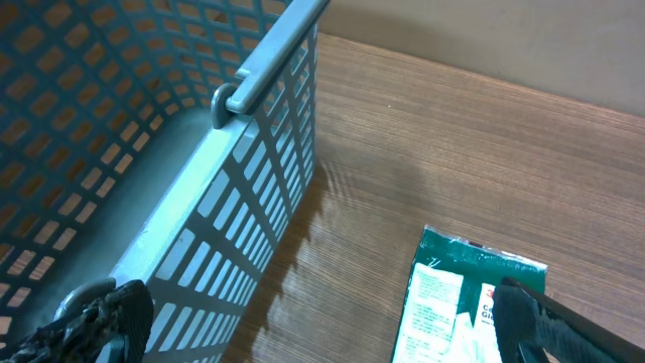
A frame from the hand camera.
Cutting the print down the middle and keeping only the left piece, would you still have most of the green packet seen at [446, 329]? No
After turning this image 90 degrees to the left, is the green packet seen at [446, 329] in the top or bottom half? Top
